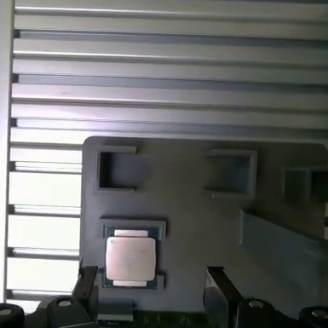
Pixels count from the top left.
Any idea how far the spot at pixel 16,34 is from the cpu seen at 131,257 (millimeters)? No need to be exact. 224 millimetres
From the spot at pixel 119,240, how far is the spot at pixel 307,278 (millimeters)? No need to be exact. 151 millimetres
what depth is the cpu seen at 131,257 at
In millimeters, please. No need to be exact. 282 millimetres
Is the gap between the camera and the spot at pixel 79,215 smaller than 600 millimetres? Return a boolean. true
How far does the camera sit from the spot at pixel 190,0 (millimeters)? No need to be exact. 307 millimetres
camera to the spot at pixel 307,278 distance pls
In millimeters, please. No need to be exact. 179 millimetres
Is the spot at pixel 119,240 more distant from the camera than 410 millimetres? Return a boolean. false
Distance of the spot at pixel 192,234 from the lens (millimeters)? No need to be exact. 302 millimetres
